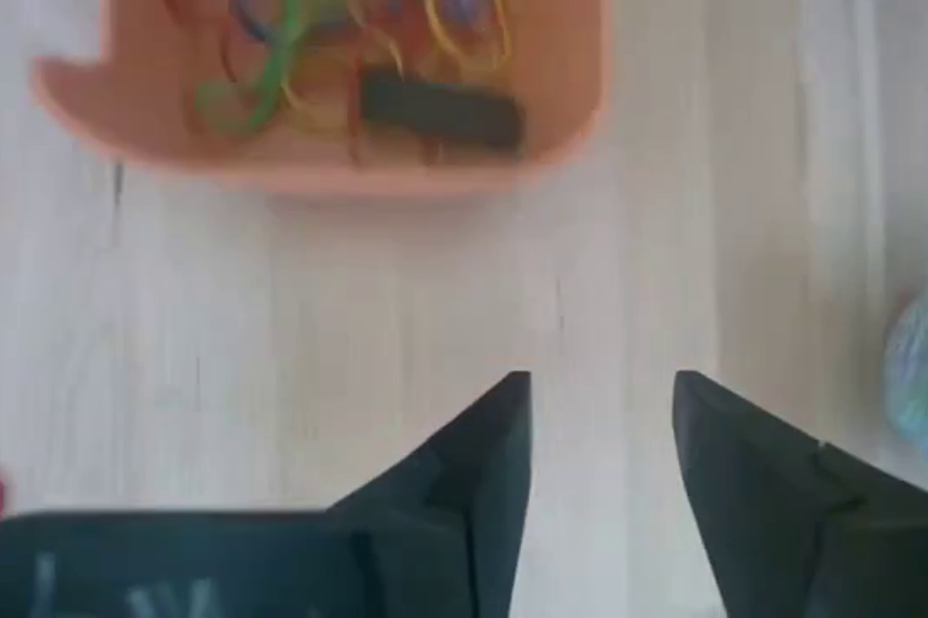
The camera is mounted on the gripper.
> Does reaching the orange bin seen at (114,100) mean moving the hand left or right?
Left.
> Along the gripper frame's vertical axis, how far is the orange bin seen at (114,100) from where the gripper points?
6 centimeters up.
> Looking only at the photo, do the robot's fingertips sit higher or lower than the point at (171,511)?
Higher.
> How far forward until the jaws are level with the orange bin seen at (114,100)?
6 centimeters.
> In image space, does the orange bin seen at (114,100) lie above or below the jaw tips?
Above.
